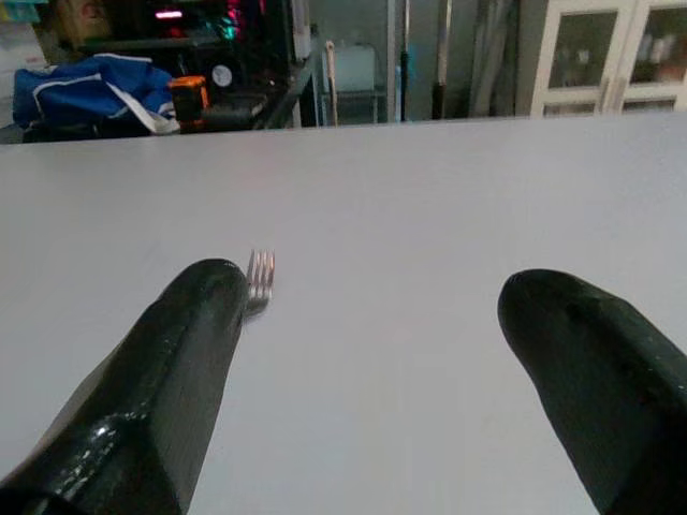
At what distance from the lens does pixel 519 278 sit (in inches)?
3.86

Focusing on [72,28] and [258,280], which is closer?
[258,280]

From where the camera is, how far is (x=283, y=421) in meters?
0.227

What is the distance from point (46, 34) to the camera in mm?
1025

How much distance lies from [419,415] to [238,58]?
0.985 meters

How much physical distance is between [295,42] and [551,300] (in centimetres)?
134.0

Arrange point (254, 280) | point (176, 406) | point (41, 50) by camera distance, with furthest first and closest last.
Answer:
point (41, 50)
point (254, 280)
point (176, 406)

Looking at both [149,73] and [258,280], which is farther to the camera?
[149,73]

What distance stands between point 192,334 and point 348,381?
0.187 m

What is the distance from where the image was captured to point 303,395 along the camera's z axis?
0.789 feet

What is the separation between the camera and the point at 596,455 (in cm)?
7.4

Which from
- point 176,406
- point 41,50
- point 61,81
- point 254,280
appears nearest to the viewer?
point 176,406

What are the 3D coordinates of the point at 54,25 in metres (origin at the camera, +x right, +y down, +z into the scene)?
(-0.687, -0.547, 1.041)

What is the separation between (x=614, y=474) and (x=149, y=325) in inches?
3.09

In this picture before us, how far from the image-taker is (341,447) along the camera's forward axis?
21.2 centimetres

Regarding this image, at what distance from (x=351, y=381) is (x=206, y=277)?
175 millimetres

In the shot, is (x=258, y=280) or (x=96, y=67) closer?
(x=258, y=280)

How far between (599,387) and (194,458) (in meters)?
0.068

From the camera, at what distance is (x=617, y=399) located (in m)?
0.067

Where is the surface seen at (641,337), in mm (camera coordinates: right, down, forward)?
(47, 13, 69)

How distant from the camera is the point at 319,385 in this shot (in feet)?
0.804

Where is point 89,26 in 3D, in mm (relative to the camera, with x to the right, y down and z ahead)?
(-640, -578, 1103)

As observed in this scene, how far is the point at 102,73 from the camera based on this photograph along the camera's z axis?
808 mm
